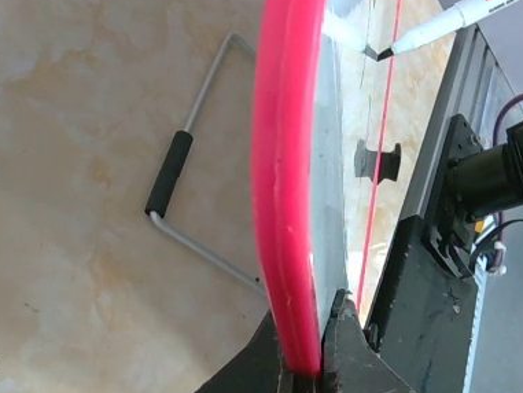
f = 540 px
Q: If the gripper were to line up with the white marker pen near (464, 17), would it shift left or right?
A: Right.
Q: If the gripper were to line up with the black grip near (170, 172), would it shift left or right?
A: Left.
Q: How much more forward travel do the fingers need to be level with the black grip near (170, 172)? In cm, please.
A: 13.1 centimeters.
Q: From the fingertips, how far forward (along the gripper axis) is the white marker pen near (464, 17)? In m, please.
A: 0.114 meters.
